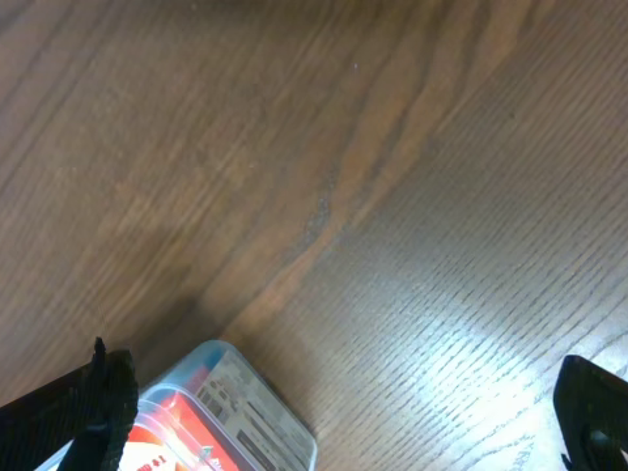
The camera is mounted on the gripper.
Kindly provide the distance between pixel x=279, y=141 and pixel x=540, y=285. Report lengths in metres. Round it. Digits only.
0.18
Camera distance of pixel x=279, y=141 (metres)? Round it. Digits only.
0.26
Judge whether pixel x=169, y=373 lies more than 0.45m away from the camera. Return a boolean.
false
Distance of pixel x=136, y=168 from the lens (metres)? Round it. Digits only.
0.28
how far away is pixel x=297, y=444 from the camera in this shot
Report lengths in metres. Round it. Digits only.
0.27
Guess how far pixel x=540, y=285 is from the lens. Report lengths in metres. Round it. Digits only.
0.24
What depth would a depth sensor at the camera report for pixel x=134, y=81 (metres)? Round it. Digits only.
0.27
